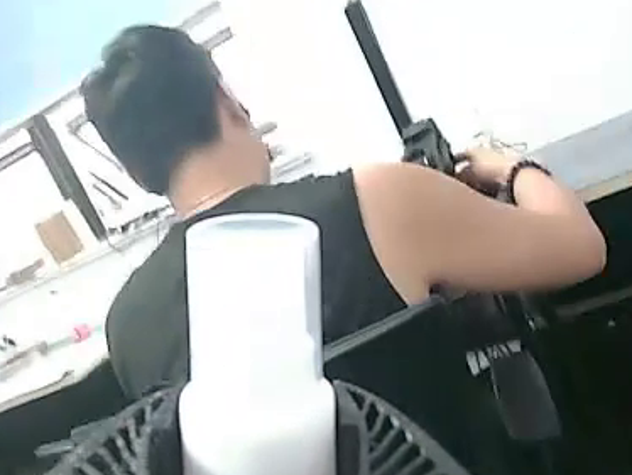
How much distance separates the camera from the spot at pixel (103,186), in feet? About 8.0 ft
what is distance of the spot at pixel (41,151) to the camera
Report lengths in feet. About 8.1 ft
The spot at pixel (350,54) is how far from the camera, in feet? About 6.1 ft
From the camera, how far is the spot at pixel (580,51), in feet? About 5.3 ft
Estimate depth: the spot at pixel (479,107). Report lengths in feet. About 5.8 ft
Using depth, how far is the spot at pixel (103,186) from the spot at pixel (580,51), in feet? About 4.9 ft
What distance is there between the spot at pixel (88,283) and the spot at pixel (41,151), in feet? About 1.5 ft
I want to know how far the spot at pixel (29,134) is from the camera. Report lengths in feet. About 8.1 ft
